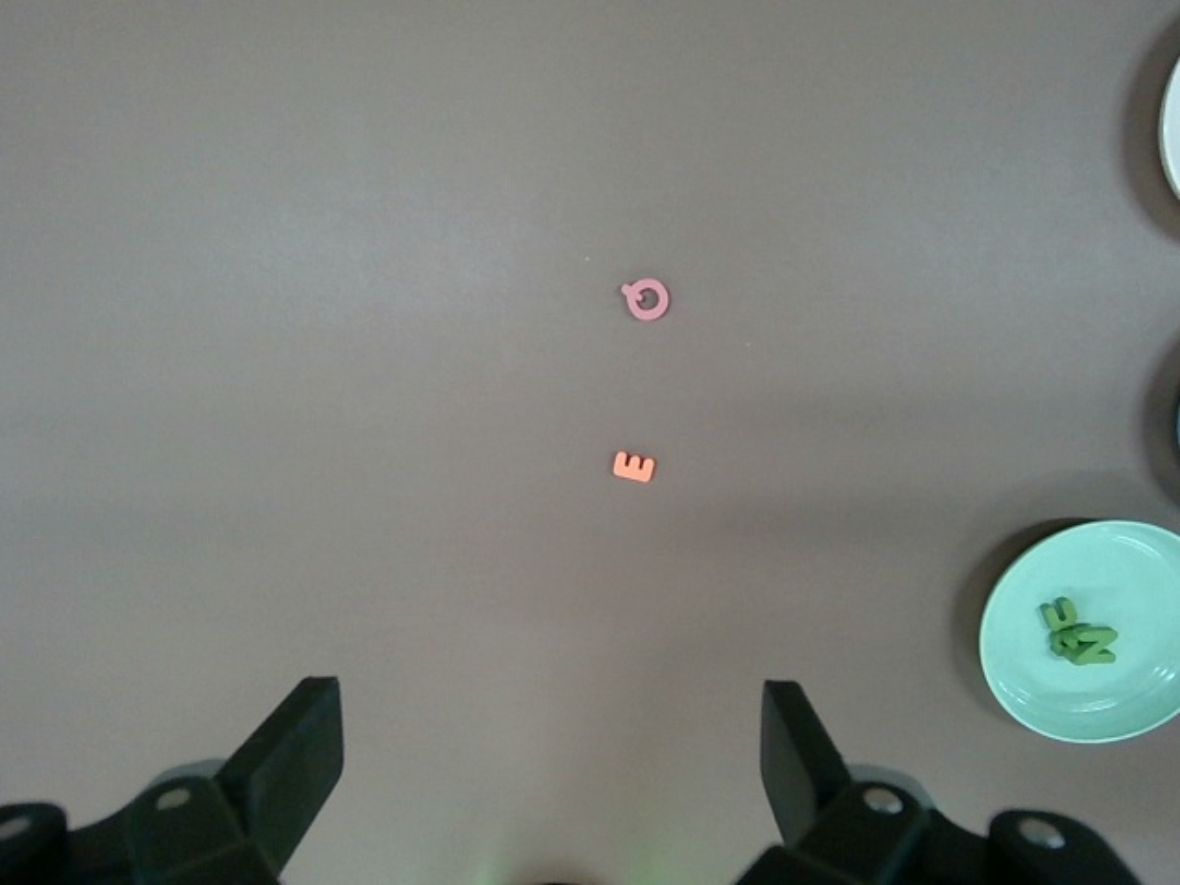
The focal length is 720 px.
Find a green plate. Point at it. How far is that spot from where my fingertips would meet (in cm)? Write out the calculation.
Where the fingertips would meet: at (551, 720), depth ≈ 16.4 cm
Green plate: at (1112, 566), depth ≈ 60.2 cm
Ahead = object depth - fingertip depth = 60.2 - 16.4 = 43.8 cm
Right of the fingertips ≈ 45.0 cm
Down from the fingertips ≈ 3.7 cm
Total distance = √(ahead² + right² + down²) = √(43.8² + 45.0² + 3.7²) = 62.9 cm
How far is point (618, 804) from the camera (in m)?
0.67
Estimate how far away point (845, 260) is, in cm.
56.9
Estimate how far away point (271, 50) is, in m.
0.56
